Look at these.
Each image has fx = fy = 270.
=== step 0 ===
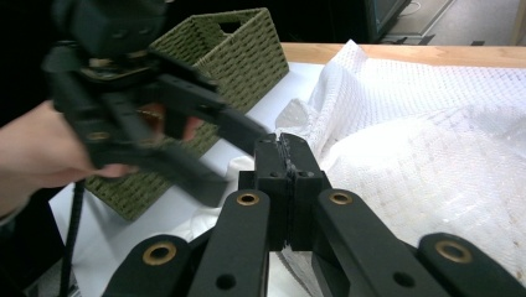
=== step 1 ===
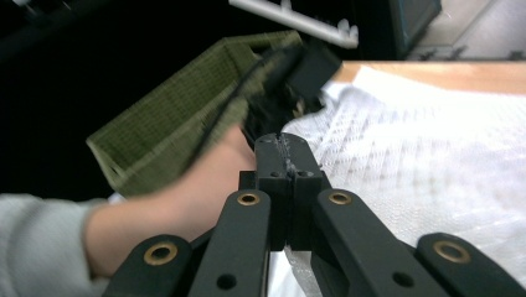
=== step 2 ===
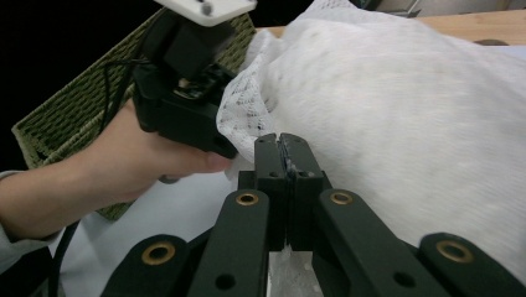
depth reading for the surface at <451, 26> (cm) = 37.0
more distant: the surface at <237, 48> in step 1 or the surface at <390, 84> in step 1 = surface at <237, 48> in step 1
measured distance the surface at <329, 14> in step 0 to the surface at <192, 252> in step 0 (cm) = 153.9
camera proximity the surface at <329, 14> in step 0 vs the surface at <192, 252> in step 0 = surface at <192, 252> in step 0
